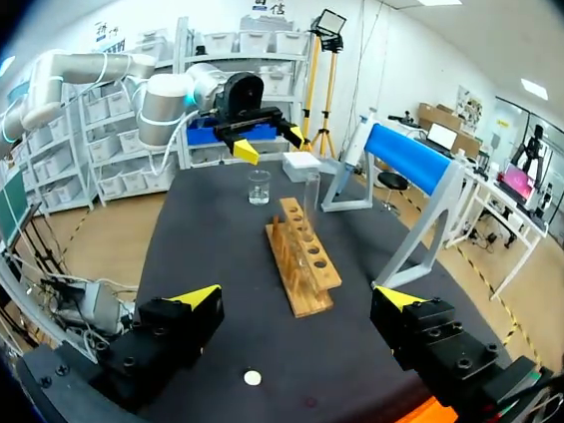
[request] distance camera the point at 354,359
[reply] 254 millimeters.
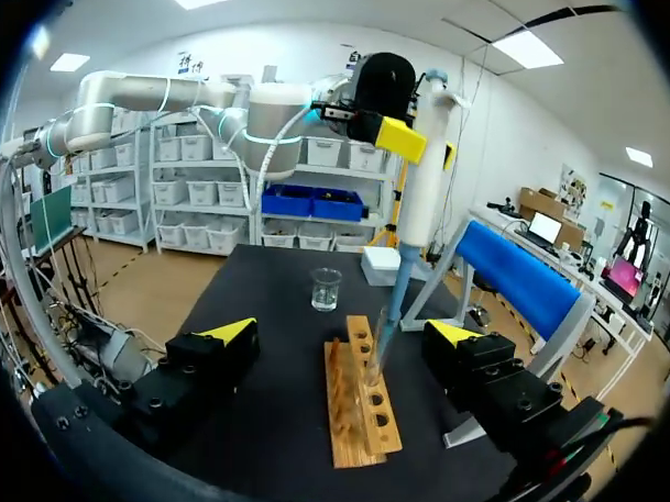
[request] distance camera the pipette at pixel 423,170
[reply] 153 millimeters.
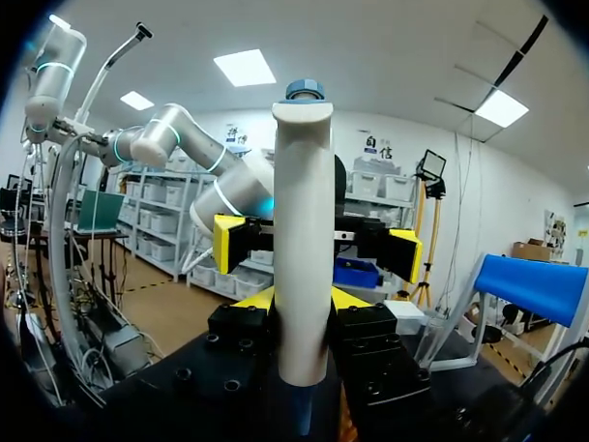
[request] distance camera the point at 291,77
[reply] 1928 millimeters.
